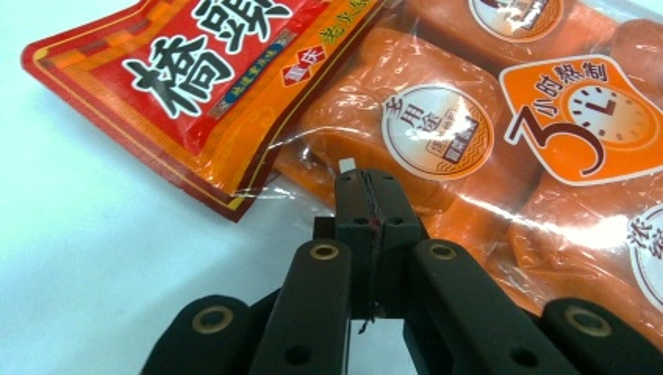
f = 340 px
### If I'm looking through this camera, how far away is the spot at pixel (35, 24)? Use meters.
Roughly 0.14 m.

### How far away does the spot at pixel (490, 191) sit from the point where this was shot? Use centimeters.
Roughly 10 cm.

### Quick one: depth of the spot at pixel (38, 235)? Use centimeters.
Roughly 11 cm.

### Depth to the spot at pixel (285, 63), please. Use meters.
Roughly 0.12 m.

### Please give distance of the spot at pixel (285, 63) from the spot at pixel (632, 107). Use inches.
Roughly 5 in.

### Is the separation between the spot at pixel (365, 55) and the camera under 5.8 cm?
No.

